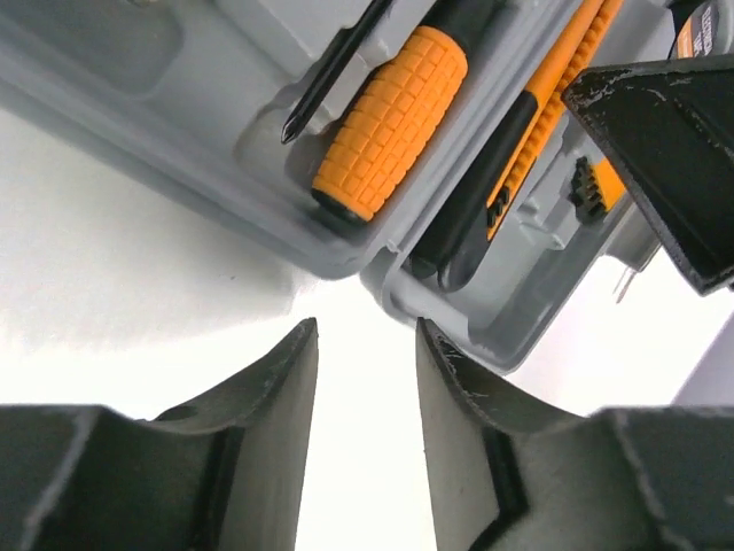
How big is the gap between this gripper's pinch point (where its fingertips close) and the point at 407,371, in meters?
0.07

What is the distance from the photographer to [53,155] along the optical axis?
0.317 ft

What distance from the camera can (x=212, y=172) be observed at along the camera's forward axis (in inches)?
4.12

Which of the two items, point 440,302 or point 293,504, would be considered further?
point 440,302

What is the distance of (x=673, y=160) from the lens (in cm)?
13.1

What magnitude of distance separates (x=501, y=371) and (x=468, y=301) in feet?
0.14

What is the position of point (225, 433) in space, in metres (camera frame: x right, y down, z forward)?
(-0.018, 0.020, 0.058)

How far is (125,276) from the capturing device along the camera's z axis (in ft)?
0.38

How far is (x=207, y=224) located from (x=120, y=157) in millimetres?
30

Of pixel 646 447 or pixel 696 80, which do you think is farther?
pixel 696 80

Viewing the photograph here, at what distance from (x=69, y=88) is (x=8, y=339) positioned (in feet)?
0.21

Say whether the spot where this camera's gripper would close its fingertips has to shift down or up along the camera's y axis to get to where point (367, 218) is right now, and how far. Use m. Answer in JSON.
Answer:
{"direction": "up", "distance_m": 0.035}

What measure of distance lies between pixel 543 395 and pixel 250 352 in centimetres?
24.9

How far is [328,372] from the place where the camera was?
177 millimetres

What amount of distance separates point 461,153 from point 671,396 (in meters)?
0.65

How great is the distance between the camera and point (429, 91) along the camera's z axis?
12.2 cm

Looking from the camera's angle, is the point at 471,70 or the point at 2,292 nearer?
the point at 2,292

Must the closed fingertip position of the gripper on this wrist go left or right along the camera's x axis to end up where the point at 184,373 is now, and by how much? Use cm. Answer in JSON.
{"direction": "left", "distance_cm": 5.6}

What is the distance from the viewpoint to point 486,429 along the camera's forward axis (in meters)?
0.06

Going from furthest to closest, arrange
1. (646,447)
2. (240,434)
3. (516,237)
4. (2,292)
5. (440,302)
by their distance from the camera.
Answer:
(516,237) → (440,302) → (2,292) → (240,434) → (646,447)

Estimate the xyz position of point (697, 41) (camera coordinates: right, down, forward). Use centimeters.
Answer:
(16.0, -11.4, 20.7)

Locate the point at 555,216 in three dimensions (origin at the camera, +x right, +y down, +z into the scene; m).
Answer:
(0.089, -0.029, 0.205)

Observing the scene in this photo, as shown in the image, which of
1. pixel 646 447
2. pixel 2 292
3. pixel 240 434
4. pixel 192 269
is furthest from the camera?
pixel 192 269

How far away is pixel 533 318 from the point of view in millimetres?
233

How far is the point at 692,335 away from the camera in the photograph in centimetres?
52.7

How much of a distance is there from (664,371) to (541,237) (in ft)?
1.41

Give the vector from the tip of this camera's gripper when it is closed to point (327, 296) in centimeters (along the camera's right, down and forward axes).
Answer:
(-1.2, -1.1, 1.1)
